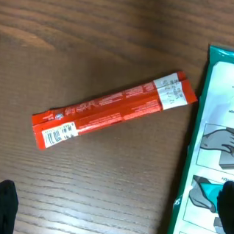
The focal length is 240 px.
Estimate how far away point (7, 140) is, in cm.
23.1
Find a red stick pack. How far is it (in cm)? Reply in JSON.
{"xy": [114, 108], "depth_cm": 22.9}
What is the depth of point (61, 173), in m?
0.230
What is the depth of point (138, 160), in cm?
23.2
